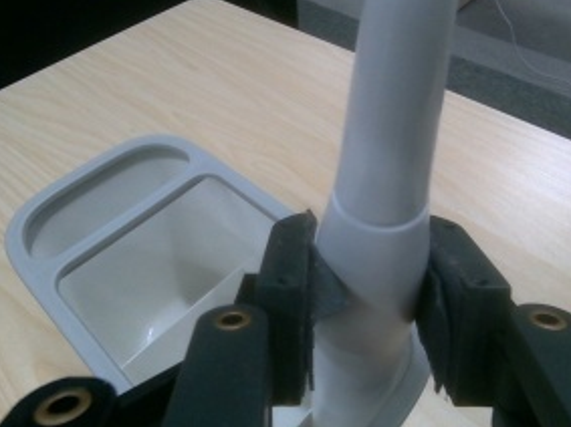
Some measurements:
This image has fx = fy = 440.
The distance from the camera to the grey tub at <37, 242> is 0.163 metres.
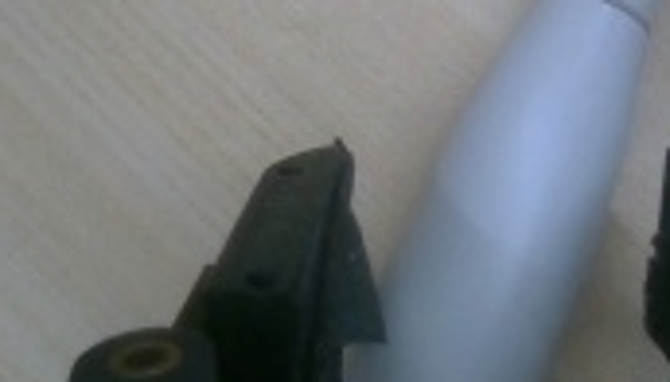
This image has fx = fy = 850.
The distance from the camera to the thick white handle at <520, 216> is 0.108 metres.
